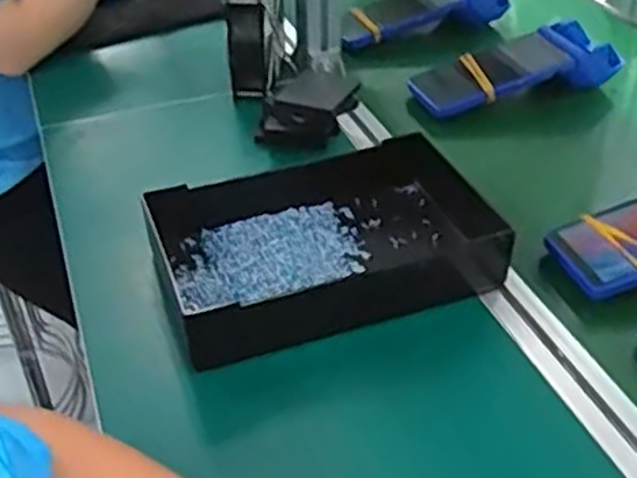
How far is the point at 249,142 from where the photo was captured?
84.9 centimetres

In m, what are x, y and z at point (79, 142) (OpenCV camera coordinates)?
(-0.248, -0.100, 0.851)

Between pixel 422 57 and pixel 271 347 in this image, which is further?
pixel 422 57

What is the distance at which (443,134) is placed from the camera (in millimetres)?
933

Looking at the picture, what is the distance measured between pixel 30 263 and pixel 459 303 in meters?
0.74

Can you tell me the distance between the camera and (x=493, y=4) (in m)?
1.06

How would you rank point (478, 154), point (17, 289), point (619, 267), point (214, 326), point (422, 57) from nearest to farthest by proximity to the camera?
point (214, 326), point (619, 267), point (478, 154), point (422, 57), point (17, 289)

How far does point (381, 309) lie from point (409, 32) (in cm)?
52.5

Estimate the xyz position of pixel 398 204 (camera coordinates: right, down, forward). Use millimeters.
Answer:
(70, -30, 734)

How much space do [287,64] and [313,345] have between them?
46.8 centimetres

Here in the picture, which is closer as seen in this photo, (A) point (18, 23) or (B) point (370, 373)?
(B) point (370, 373)

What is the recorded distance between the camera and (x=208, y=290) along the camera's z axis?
64.5cm

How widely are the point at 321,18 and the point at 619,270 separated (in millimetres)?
448

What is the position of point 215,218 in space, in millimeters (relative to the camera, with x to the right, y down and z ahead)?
(-87, -17, 702)

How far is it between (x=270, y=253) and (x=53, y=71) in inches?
18.50

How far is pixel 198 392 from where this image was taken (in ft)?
1.89

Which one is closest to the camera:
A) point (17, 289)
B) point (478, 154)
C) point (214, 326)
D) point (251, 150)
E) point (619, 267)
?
point (214, 326)

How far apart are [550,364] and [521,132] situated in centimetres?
41.9

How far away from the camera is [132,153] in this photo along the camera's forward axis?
831mm

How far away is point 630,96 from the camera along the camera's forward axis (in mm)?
1174

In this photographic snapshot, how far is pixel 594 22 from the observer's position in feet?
3.56

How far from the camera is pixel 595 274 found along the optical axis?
0.64 meters

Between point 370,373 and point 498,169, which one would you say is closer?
point 370,373
